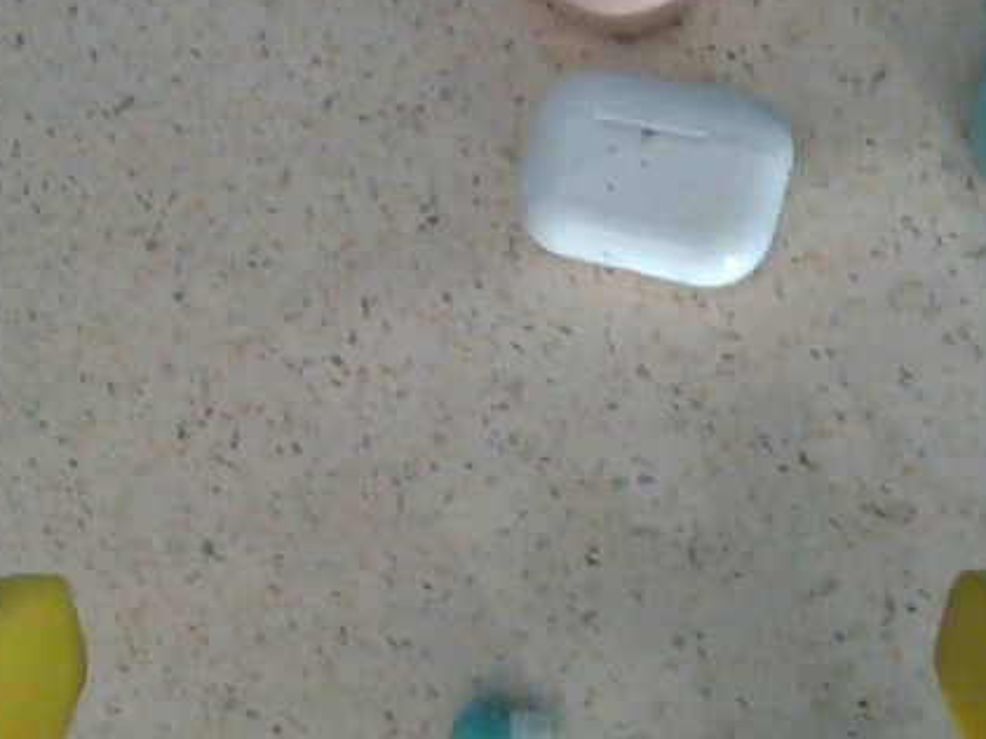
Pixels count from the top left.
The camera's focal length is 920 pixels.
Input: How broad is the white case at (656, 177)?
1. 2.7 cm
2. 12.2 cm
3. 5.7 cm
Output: 3
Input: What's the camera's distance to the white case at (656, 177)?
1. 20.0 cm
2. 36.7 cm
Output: 1
